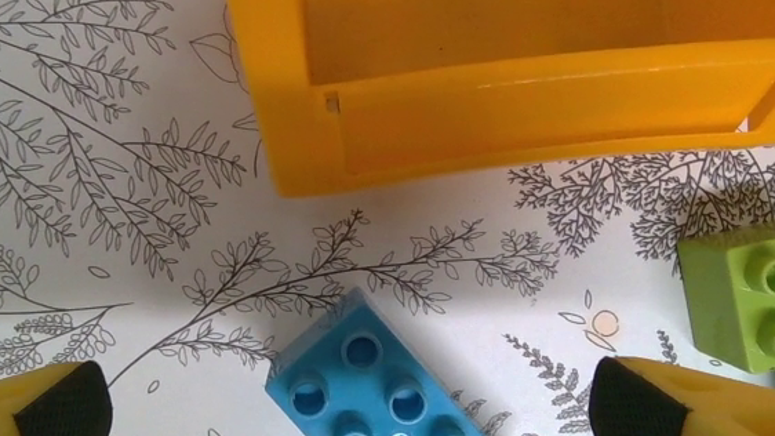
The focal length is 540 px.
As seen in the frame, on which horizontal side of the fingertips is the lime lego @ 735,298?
right

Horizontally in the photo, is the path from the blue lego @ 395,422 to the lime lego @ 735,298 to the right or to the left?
right

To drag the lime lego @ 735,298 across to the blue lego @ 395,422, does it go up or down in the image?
down

